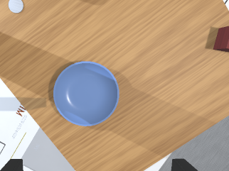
1. Would you say the coin is left or right of the gripper?
a. right b. left
b
2. Is the bowl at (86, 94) within 0.8 in of the gripper's line of approach?
a. Yes b. No
a
3. By how much should the gripper move forward to bring its tips level with the bowl?
a. 10 in b. 5 in
a
4. Along the approach axis only, how far from the fingertips to the coin?
a. 5 in b. 10 in
b
